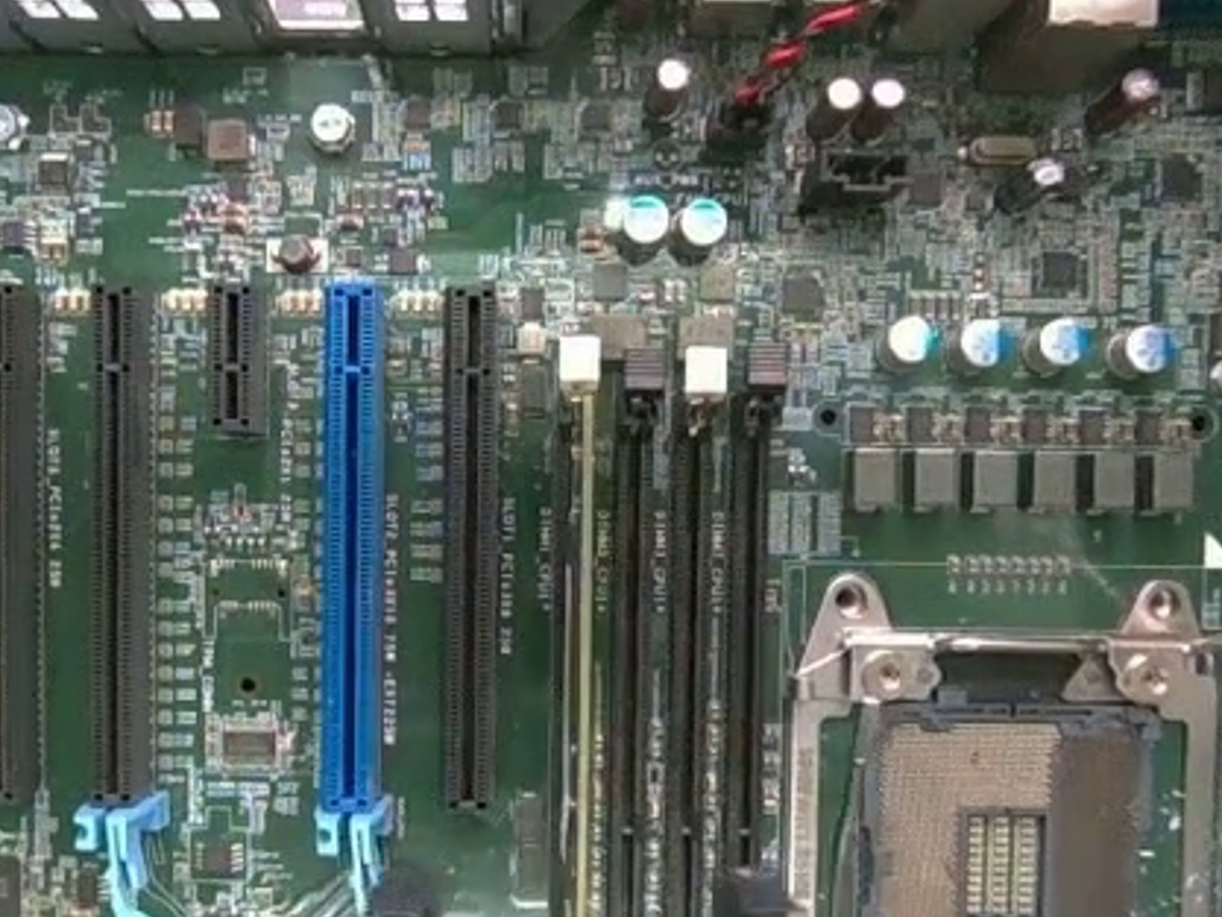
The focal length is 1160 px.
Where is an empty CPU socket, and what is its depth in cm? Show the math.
Location: (1000, 833)
Endpoints: (863, 860), (1138, 870)
Apparent size = √((1138 − 863)² + (870 − 860)²) = 275 px
Physical size ≈ 4.9 cm
Depth = focal length × physical size ÷ apparent size = 1160 × 4.9 ÷ 275 = 20.7 cm
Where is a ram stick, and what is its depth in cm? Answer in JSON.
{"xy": [581, 716], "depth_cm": 20.3}
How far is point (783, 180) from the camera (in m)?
0.204
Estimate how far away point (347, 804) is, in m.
0.197
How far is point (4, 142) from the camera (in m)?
0.203
